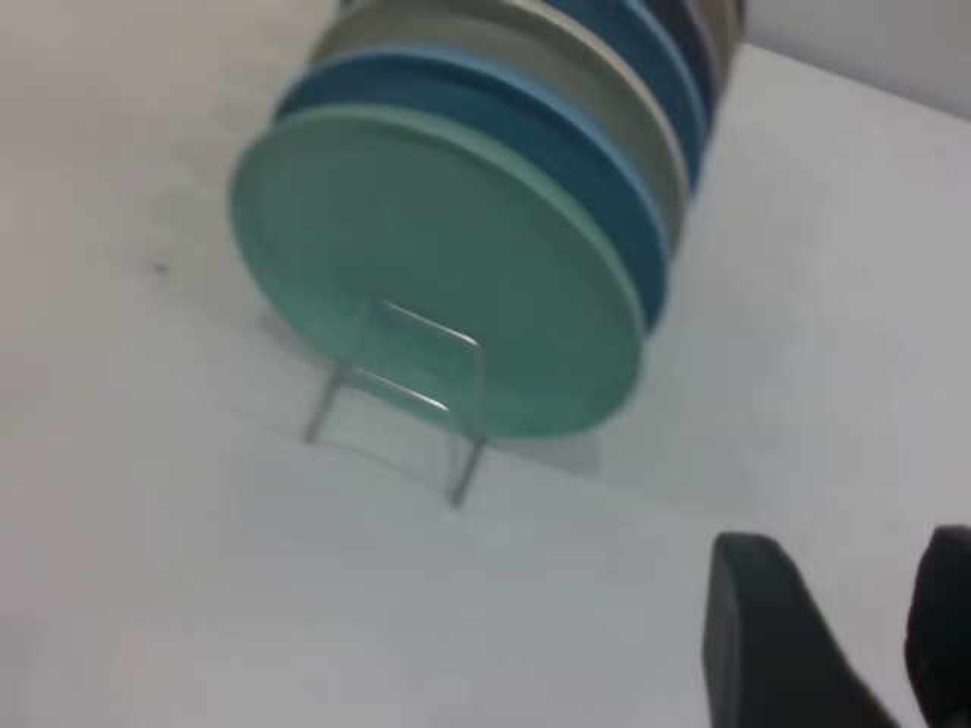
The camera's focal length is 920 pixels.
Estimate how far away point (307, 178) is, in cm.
39.6
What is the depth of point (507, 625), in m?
0.46
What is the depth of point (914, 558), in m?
0.51
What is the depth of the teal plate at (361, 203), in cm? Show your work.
Actual size ~ 18.9 cm
Opposite edges: (242, 164), (640, 362)
Size in the image = sqrt((640 - 242)**2 + (362 - 164)**2) = 445 px
Depth = focal length * actual size / size in the image = 920 * 18.9 / 445 = 39.1 cm
